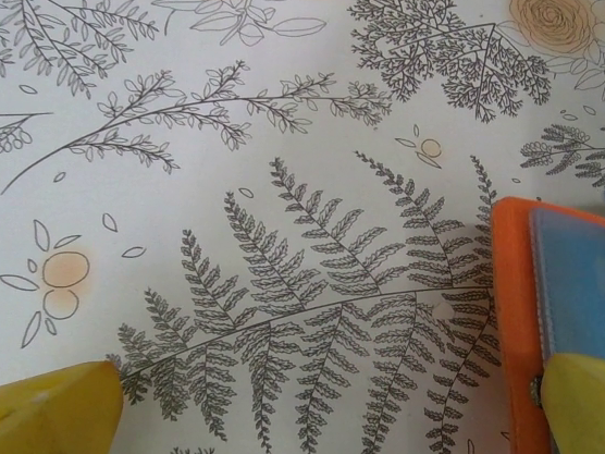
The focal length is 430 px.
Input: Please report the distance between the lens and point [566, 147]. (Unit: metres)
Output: 0.157 metres.
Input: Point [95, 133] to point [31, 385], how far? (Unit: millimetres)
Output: 86 millimetres.
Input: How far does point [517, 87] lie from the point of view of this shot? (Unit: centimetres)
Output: 16.3 centimetres.
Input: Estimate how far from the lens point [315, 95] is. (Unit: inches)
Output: 6.0 inches.
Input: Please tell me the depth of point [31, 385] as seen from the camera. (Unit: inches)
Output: 3.3 inches.
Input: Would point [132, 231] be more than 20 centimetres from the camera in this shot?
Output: No.
